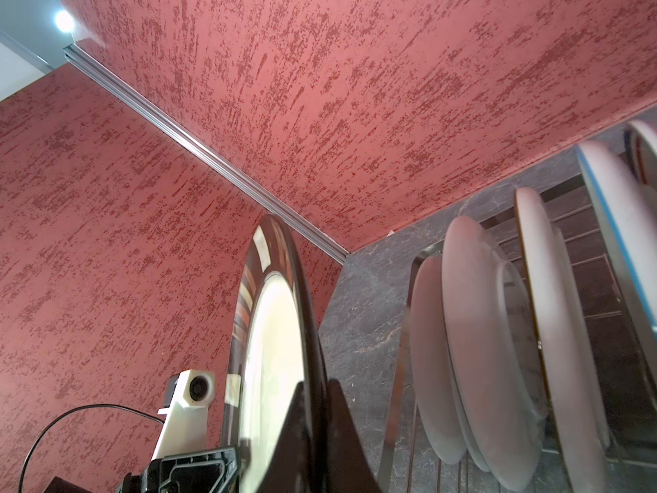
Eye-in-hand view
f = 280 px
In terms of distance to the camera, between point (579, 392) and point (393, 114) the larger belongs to point (393, 114).
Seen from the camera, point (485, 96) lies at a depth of 446 mm.
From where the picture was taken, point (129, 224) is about 669 mm away.
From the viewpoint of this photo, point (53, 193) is 606 mm away.
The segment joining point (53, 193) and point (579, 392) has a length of 909 mm.
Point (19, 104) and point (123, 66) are 248 mm apart.
